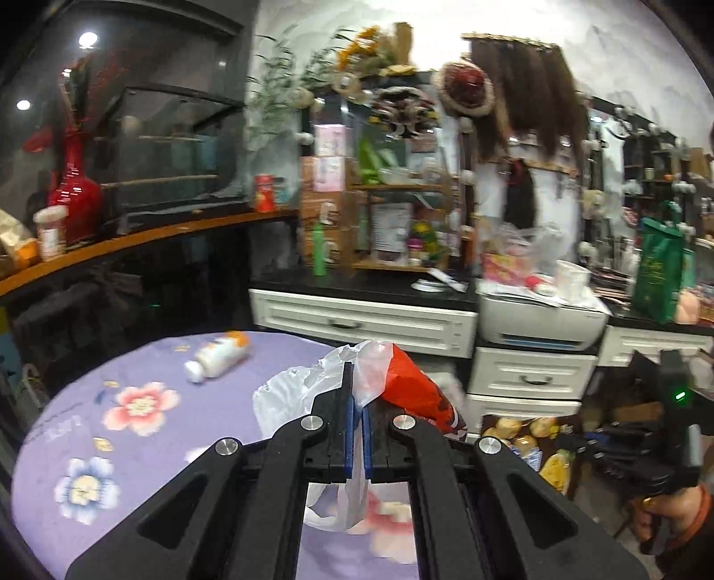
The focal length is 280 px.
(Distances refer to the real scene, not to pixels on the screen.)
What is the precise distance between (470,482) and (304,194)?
115.6 centimetres

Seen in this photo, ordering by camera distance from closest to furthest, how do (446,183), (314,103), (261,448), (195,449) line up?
(261,448), (195,449), (446,183), (314,103)

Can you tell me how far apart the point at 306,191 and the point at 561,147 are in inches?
43.27

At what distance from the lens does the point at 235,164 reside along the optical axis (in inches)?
44.82

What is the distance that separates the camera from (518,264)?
0.702 meters

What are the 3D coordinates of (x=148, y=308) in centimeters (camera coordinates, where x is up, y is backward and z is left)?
(-6.0, -138.8, 134.6)

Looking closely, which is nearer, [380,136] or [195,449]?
[195,449]

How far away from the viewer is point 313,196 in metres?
1.064

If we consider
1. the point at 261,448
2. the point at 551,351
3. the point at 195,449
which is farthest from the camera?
the point at 551,351

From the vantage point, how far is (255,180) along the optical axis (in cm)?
101.5

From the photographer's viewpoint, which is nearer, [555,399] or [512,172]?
[555,399]

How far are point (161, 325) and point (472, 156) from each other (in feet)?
6.107

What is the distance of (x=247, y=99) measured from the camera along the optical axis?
1.088 m

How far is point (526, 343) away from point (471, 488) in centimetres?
78.2

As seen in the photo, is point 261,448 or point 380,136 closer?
point 261,448

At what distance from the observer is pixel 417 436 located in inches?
2.75

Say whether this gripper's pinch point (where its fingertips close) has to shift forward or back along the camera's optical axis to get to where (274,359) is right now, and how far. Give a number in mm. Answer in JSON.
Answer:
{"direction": "forward", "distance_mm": 402}

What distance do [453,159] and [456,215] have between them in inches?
8.85

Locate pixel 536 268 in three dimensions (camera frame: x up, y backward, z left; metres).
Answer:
(0.101, -0.744, -0.576)

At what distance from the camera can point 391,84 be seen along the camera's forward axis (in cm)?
78.3

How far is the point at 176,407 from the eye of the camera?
368 millimetres

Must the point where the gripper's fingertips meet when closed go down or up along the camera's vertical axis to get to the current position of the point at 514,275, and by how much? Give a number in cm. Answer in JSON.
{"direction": "up", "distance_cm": 10.7}

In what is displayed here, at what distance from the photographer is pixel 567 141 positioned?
2.379 feet

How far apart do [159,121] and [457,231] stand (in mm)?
1327

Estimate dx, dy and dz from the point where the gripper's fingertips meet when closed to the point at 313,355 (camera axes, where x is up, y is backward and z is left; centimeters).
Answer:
(-7.9, -41.8, 9.1)

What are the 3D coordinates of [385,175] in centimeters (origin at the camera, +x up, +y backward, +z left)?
(44.5, -91.1, -9.9)

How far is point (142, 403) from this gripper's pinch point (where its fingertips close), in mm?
478
